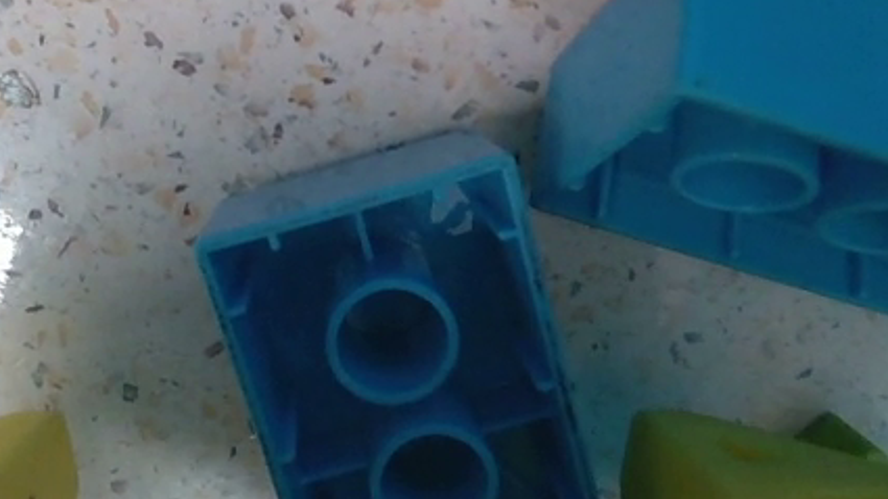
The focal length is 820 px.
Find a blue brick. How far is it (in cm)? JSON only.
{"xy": [381, 347], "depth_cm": 9.3}
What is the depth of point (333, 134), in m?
0.100
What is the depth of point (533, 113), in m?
0.100
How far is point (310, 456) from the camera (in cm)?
9.0
